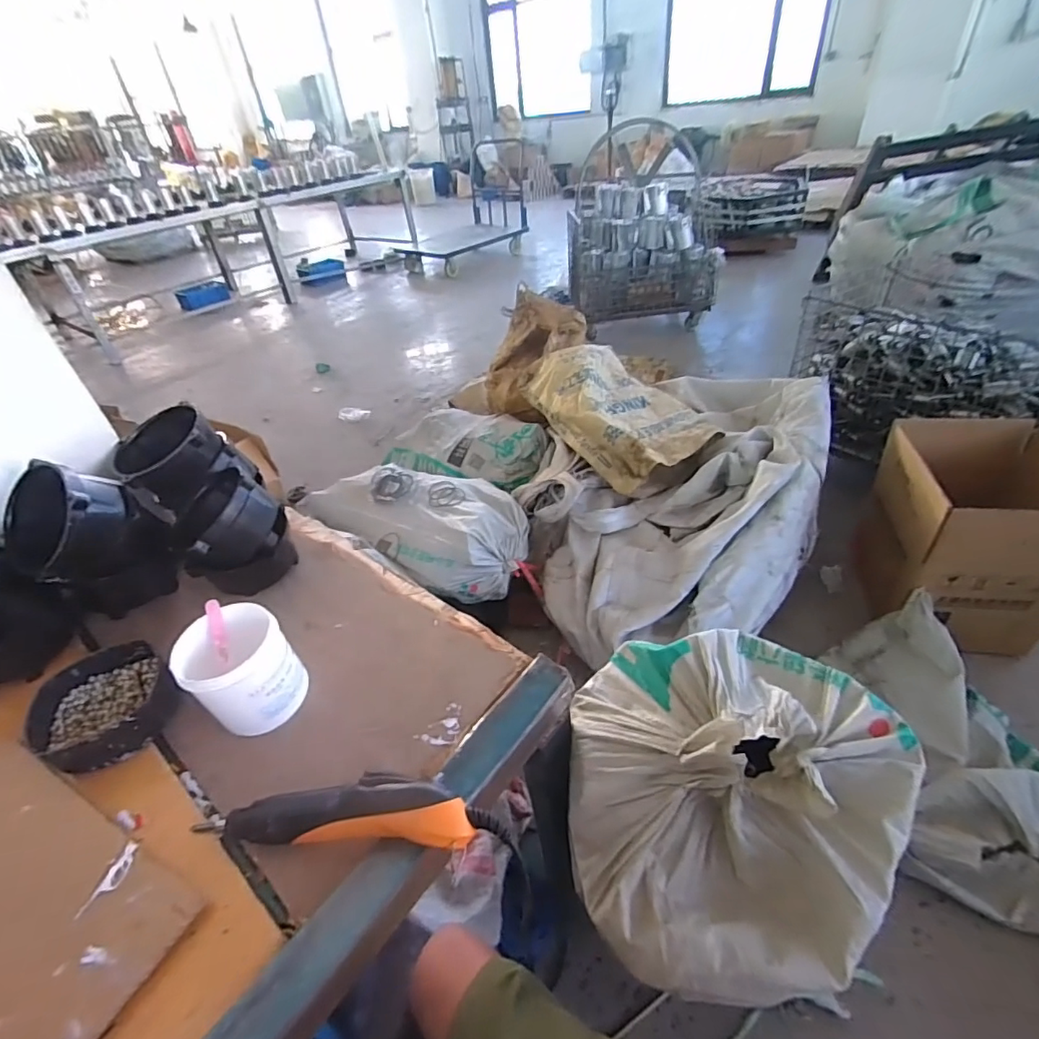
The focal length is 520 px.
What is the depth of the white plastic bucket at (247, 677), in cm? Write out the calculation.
Opposite edges: (192, 622), (294, 715)
True span: about 14.2 cm
Span in pixels = sqrt((294 - 192)^2 + (715 - 622)^2) = 138 px
Depth = focal length * true span / span in pixels = 520 * 14.2 / 138 = 53.5 cm
